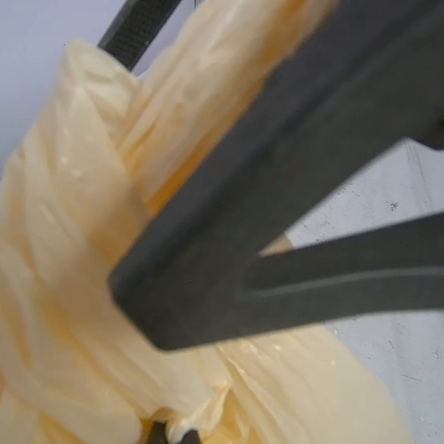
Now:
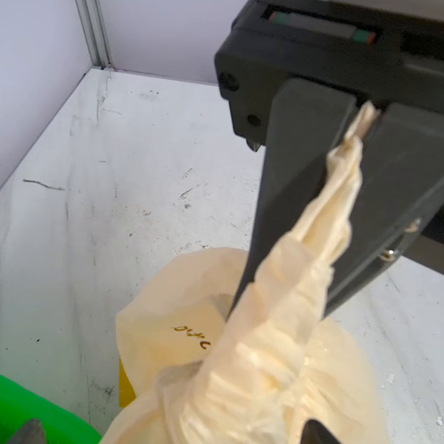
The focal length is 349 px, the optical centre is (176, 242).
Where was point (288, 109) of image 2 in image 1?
moved
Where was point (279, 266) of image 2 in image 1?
moved
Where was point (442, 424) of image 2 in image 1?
out of view
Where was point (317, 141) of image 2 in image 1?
moved
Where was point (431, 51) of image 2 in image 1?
moved
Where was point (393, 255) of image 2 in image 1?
moved
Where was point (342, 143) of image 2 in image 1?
moved
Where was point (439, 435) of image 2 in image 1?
out of view
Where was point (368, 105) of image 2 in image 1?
moved
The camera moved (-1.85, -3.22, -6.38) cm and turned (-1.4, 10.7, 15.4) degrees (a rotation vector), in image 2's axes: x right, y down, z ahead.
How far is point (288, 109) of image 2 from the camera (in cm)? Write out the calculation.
Match in image 1: it moved, so can't triangulate
Estimated depth ≈ 9.3 cm
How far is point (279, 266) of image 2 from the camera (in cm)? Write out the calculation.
Match in image 1: it moved, so can't triangulate
Estimated depth ≈ 7.7 cm
